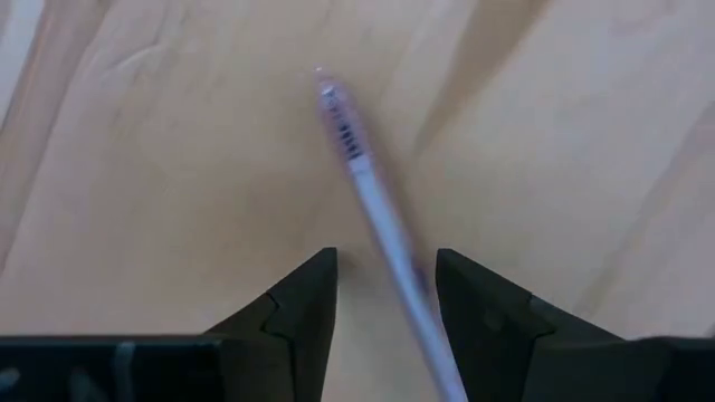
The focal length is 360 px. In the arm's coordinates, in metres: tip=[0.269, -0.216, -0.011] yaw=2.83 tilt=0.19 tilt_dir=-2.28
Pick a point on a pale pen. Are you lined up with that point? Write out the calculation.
Pale pen: at (374, 207)
Spot straight below the gripper: (391, 264)
Error right in the picture ≈ -0.005 m
Error up in the picture ≈ 0.018 m
Picture right, in the arm's axes = (cos(yaw), sin(yaw)) = (cos(2.83), sin(2.83)) = (-0.952, 0.307)
Picture up, in the arm's axes = (-sin(yaw), cos(yaw)) = (-0.307, -0.952)
Move = error right × picture right + error up × picture up = -0.005 × (-0.952, 0.307) + 0.018 × (-0.307, -0.952) = (-0.001, -0.019) m
Goal = tip + move = (0.269, -0.216) + (-0.001, -0.019) = (0.268, -0.235) m
Distance to move = √((-0.001)² + (-0.019)²) = 0.019 m
Lined up (within 0.02 m)? 0.019 < 0.02, so yes
